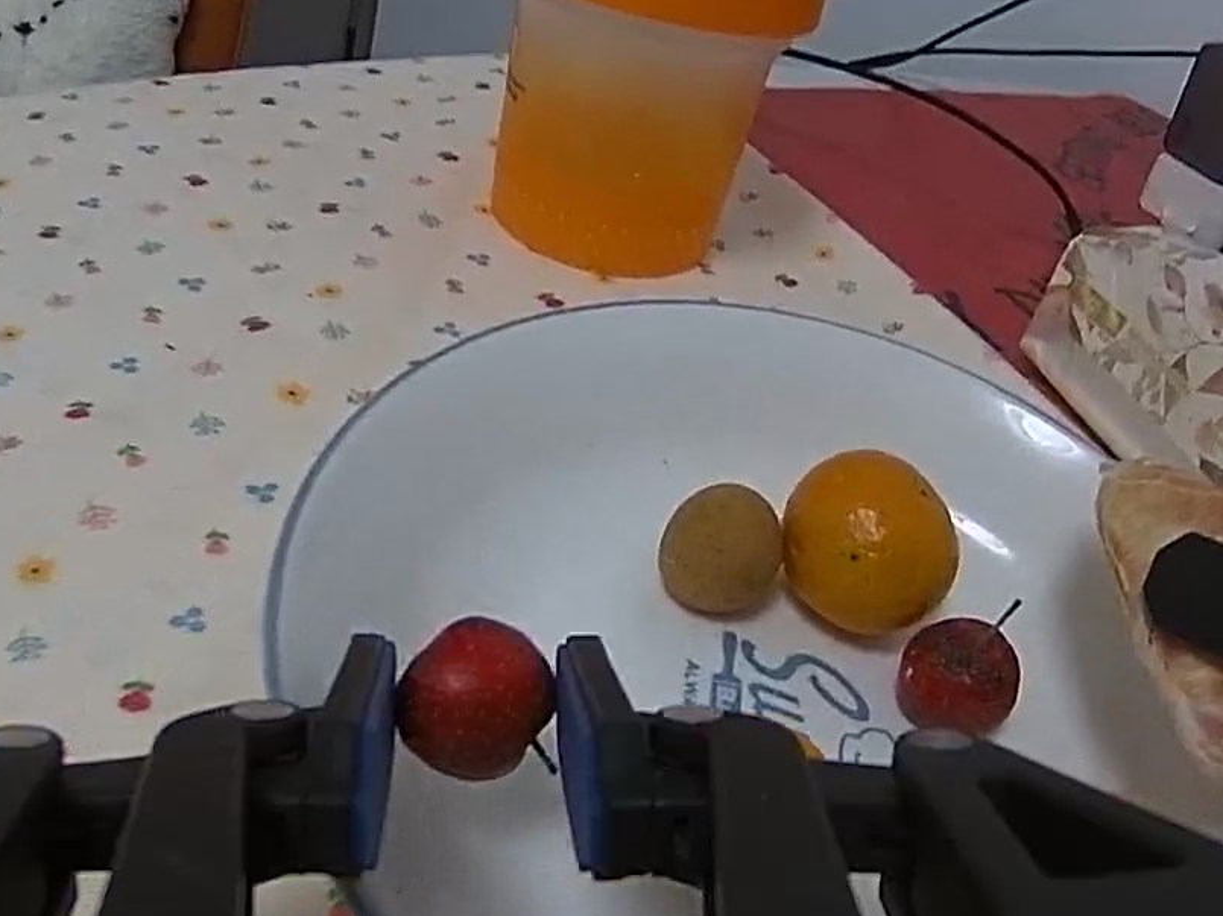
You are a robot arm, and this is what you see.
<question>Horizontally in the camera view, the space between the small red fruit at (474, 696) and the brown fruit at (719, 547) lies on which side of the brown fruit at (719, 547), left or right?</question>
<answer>Left</answer>
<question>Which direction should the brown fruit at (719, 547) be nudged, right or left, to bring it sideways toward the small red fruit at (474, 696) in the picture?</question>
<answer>Left</answer>
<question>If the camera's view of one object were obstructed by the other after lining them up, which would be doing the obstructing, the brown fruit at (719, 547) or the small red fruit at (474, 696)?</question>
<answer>The small red fruit</answer>
